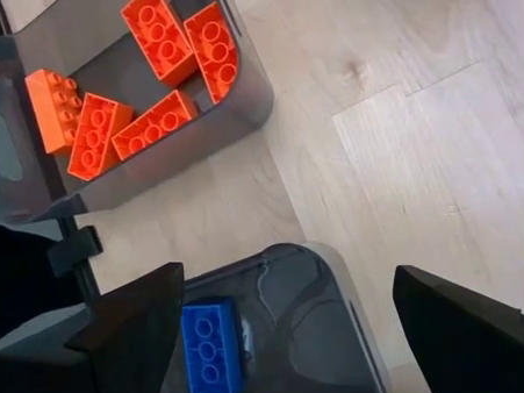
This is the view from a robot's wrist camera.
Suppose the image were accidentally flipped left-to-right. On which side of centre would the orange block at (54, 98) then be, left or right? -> right
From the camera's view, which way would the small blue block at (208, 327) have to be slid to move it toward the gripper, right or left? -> right
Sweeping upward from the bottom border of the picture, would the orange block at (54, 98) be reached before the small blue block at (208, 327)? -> no
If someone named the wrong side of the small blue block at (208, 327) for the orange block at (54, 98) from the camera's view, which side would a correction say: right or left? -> left
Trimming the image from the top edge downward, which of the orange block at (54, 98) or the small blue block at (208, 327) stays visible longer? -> the small blue block
